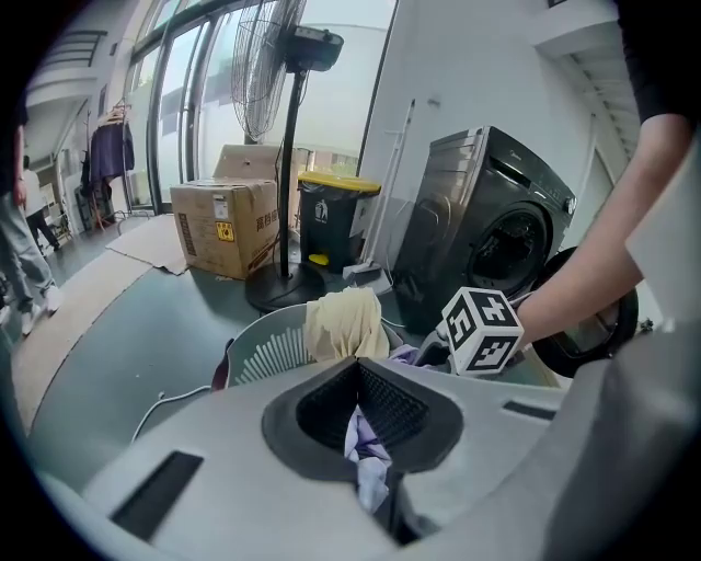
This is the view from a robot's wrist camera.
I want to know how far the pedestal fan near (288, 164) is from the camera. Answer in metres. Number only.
0.527
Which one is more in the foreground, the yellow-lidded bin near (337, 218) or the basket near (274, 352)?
basket
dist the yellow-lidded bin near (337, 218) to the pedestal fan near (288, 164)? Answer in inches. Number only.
14.2
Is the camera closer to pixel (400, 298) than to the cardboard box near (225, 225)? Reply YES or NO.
NO.
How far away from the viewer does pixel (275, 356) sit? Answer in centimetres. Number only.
36.8
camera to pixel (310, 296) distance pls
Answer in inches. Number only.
30.6
